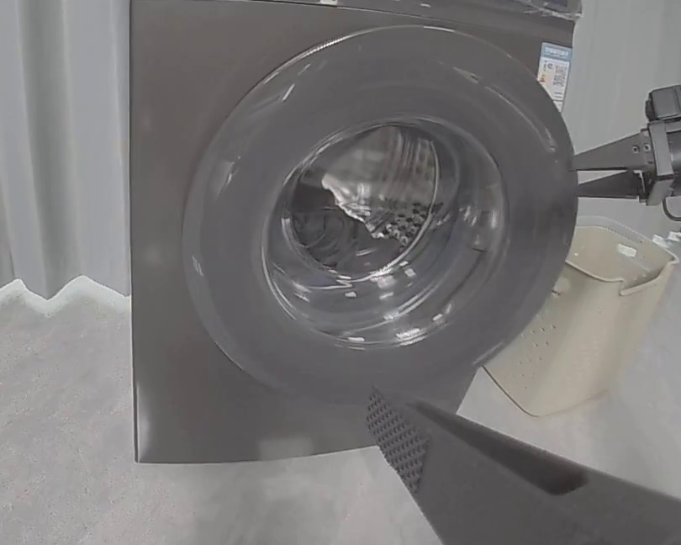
Prompt: Not the pixel distance, the real one: how far is the surface at [145, 522] from the surface at [16, 469]?
Response: 24.0 cm

Prompt: Not the pixel distance, the real one: how far is the surface at [447, 482] from the surface at [256, 63]?
Response: 42.6 cm

Prompt: Not the pixel distance, the real one: how far is the surface at [22, 542] from the surface at [155, 302]?
Response: 43.9 cm

Prompt: is the surface at [75, 251] behind the surface at [145, 522] depth-wise
Answer yes or no.
Response: Yes

